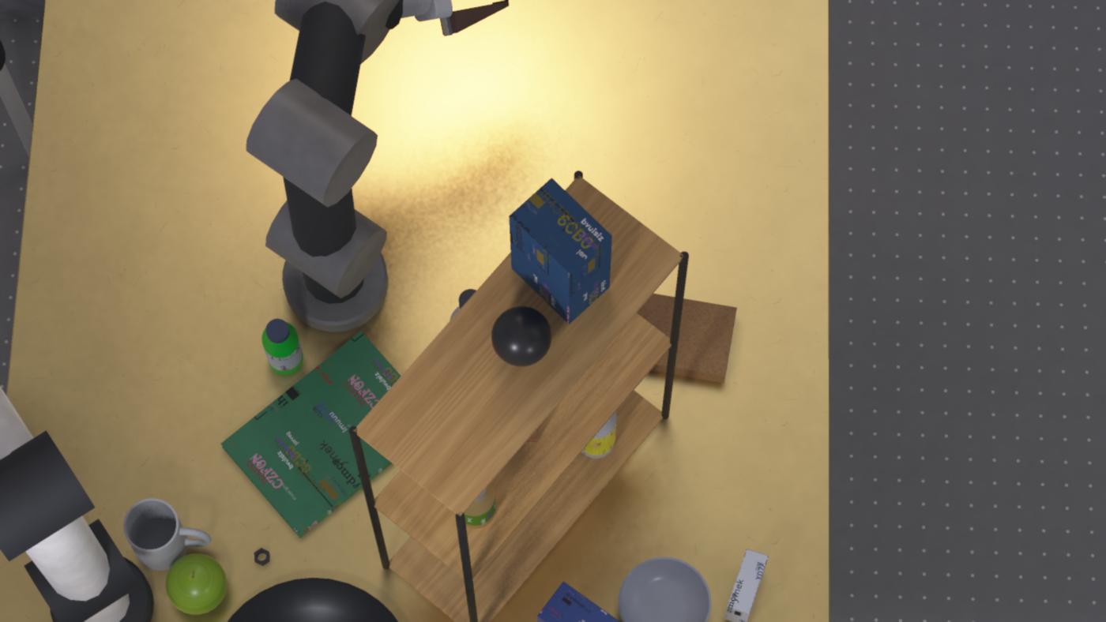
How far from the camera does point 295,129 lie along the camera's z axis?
3346 mm

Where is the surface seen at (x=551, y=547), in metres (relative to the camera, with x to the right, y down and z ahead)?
(-0.002, 0.309, 3.722)

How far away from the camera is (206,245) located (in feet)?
12.682

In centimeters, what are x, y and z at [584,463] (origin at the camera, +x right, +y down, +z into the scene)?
(4.2, 20.1, 375.8)

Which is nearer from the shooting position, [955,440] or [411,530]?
[411,530]

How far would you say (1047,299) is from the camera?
474.9 centimetres

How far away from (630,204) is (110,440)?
2.522 ft

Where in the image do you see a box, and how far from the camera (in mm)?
[560, 250], 3020 mm

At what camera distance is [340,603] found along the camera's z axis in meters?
3.690

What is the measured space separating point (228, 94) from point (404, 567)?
71.8cm

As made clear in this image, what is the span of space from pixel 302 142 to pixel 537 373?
0.430 metres

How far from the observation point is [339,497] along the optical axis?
3.735m

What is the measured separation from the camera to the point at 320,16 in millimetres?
3469

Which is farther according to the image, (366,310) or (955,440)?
(955,440)

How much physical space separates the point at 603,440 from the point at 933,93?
1.426 meters

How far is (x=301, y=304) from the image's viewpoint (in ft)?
12.470

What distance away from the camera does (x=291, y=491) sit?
12.264 feet

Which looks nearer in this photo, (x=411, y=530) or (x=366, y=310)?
(x=411, y=530)
